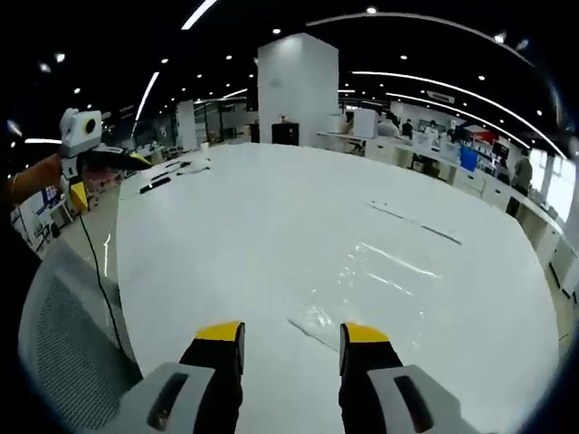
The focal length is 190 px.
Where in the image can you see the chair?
(63,335)

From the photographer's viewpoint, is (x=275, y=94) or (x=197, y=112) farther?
(x=197, y=112)

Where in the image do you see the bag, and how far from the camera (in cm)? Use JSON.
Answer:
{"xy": [380, 271], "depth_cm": 28.2}

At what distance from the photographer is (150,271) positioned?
11.20 inches

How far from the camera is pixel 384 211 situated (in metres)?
0.453

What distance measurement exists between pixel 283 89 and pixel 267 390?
10.601 ft

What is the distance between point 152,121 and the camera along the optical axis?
411.7cm

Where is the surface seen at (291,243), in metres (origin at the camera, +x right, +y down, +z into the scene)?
(0.003, 0.019, 0.351)

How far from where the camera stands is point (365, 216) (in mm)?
427

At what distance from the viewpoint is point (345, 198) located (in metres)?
0.512

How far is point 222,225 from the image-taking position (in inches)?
16.04

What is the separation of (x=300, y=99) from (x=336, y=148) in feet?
3.621

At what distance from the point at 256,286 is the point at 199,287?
0.092m

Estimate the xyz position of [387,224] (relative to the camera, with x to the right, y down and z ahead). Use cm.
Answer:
(22.3, -2.0, 39.7)

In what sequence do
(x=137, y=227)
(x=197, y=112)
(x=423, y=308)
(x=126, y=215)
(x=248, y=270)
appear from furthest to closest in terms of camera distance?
(x=197, y=112) > (x=126, y=215) > (x=137, y=227) > (x=248, y=270) > (x=423, y=308)

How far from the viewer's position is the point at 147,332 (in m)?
0.186

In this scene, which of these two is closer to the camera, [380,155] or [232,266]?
[232,266]

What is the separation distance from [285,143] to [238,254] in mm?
2651

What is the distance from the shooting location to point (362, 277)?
0.275 meters
